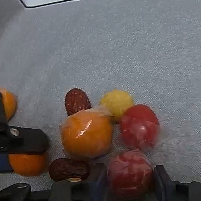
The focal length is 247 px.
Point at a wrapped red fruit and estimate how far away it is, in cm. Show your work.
Pixel: (129, 179)
Opposite edges: (127, 149), (133, 199)
Apparent span = sqrt((133 - 127)^2 + (199 - 149)^2) = 50 px
Actual span ≈ 3.0 cm
Distance from the camera = focal length * actual span / apparent span = 247 * 3.0 / 50 = 14.8 cm
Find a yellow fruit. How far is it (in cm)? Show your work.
Pixel: (116, 101)
Opposite edges: (108, 110), (127, 92)
Apparent span = sqrt((127 - 108)^2 + (110 - 92)^2) = 26 px
Actual span ≈ 2.1 cm
Distance from the camera = focal length * actual span / apparent span = 247 * 2.1 / 26 = 20.0 cm
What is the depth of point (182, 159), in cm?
17.4
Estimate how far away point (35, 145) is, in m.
0.16
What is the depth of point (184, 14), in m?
0.26
